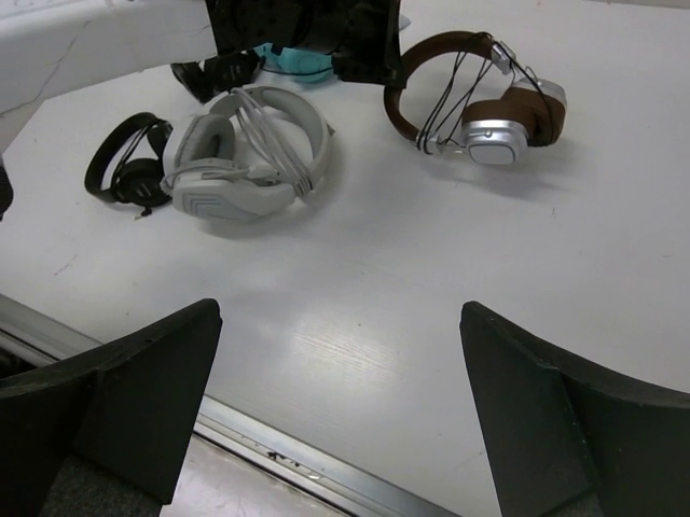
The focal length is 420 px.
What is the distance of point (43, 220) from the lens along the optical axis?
0.634 metres

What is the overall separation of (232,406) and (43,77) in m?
0.354

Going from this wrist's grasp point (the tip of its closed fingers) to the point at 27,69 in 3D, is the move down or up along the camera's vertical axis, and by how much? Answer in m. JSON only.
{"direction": "up", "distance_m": 0.140}

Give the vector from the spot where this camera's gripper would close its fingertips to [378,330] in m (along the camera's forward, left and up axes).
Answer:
(0.325, -0.033, -0.065)

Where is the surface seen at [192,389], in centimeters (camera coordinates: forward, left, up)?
(12.4, 4.8, -4.0)

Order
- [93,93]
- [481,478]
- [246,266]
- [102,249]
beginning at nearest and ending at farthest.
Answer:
1. [481,478]
2. [246,266]
3. [102,249]
4. [93,93]

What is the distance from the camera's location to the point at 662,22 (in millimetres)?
569

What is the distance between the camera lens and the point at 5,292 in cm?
59.4

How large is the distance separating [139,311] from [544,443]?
55.6 centimetres

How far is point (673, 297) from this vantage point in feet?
1.414

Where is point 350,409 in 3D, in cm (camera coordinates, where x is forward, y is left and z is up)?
(44.7, 0.4, -16.3)

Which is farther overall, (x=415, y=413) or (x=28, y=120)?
(x=28, y=120)

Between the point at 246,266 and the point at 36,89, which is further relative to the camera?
the point at 246,266

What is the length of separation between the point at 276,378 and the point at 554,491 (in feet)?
1.392

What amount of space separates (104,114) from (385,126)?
0.482m

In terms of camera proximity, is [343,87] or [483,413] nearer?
[483,413]

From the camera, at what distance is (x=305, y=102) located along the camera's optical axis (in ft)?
1.870

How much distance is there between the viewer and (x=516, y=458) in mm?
97

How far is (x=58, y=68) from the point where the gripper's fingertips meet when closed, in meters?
0.275

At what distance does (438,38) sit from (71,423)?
53.0 centimetres

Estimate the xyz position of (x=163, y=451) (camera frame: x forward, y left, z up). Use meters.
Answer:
(0.106, 0.049, -0.050)

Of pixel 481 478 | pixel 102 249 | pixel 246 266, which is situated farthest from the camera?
pixel 102 249

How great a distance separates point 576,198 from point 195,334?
1.597 ft

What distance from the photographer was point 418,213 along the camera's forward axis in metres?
0.523

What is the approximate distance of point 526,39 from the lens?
0.601 m

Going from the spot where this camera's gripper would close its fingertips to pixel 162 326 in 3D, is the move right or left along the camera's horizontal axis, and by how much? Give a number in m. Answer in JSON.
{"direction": "left", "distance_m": 0.045}

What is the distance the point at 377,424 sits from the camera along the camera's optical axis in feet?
1.430
